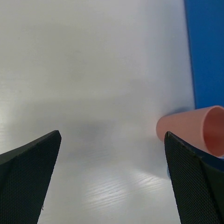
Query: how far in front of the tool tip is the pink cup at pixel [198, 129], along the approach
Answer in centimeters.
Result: 8.3 cm.
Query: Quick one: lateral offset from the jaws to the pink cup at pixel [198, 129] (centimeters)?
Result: 13.0 cm to the right.
